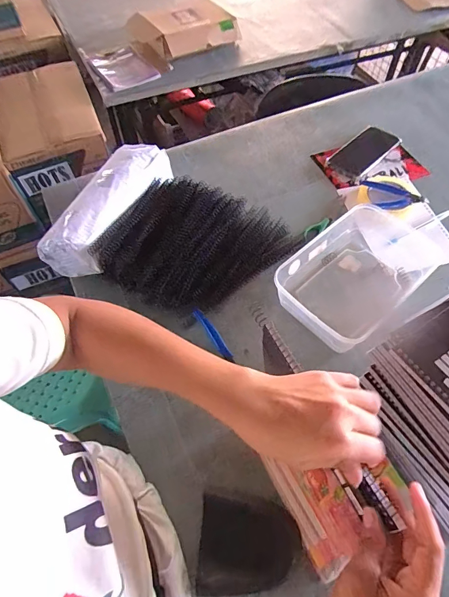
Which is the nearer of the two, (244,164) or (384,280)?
(384,280)

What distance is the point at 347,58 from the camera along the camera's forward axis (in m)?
1.60

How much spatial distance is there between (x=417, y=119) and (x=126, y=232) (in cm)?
71.7

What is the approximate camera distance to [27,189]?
116.6 cm

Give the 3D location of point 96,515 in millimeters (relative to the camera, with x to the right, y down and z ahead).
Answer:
(-91, 155, 271)

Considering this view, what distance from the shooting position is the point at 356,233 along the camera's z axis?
0.65m

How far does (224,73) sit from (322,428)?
54.94 inches

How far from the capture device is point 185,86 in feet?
4.40

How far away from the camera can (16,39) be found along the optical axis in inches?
65.65

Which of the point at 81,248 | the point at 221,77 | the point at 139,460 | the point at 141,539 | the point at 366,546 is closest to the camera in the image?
the point at 366,546

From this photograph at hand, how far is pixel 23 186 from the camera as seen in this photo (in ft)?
3.80

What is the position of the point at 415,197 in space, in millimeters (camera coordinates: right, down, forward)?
(358, -188, 692)

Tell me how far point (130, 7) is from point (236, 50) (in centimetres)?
53.4

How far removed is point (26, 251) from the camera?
1319mm

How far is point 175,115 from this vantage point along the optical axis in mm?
1809

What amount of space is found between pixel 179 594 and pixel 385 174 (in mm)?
760

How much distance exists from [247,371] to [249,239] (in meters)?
0.37

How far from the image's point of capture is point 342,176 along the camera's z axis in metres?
0.76

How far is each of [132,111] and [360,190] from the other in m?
1.14

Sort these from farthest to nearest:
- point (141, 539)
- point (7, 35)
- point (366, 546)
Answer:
point (7, 35)
point (141, 539)
point (366, 546)

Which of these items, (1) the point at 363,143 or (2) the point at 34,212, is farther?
(2) the point at 34,212

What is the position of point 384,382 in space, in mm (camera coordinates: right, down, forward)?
(178, 94, 412)

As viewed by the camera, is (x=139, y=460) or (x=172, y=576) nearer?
(x=172, y=576)
